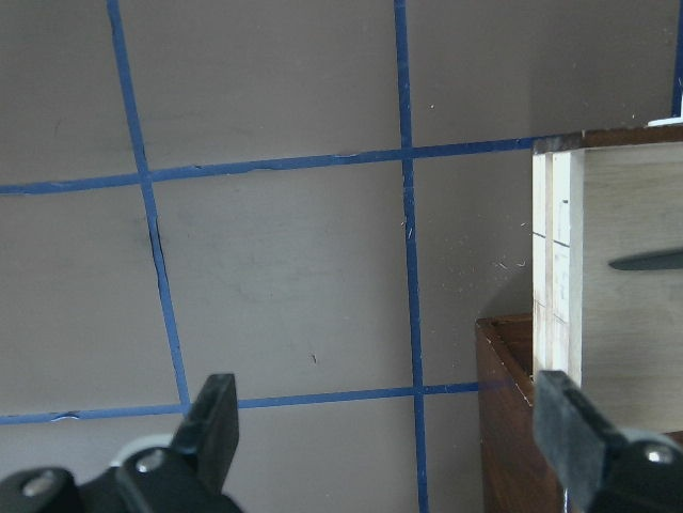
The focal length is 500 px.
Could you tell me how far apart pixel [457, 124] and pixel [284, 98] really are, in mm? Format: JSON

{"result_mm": 153}

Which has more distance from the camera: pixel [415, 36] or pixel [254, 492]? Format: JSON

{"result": "pixel [254, 492]"}

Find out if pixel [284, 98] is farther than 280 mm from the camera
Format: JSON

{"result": true}

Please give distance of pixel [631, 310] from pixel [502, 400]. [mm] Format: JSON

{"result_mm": 124}

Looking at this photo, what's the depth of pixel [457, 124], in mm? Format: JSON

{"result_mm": 439}

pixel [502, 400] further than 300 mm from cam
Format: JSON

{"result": true}

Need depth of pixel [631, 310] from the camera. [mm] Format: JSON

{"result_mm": 353}

